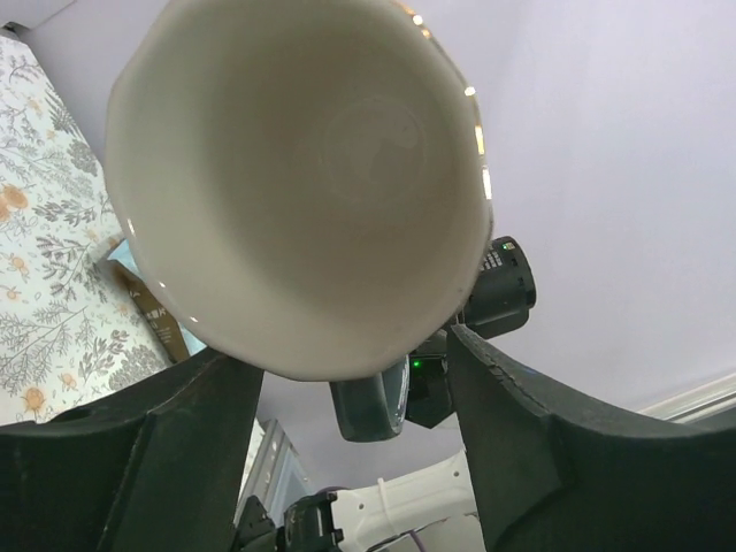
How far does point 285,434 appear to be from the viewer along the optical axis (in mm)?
865

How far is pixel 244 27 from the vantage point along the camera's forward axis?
0.277ft

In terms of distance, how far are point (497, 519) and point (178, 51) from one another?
114mm

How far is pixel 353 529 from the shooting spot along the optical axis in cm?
52.3

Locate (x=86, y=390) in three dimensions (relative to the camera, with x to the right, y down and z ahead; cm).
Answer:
(-28.7, 11.6, 47.0)

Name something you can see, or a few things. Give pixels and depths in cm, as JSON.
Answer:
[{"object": "mug", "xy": [299, 173], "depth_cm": 12.1}]

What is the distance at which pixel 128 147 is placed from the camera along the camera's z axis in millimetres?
86

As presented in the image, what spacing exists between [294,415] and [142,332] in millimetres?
358

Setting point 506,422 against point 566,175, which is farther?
point 566,175

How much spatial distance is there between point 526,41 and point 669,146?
284mm

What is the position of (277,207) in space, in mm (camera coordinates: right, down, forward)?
(-22, -19, 120)

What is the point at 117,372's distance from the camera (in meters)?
0.52

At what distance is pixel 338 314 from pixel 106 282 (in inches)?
22.30

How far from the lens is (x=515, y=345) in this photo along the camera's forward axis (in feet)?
2.60

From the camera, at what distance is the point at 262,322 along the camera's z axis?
0.11 meters

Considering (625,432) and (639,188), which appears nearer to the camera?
(625,432)

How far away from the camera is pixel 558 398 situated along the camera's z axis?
0.08m

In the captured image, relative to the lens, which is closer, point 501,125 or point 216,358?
point 216,358
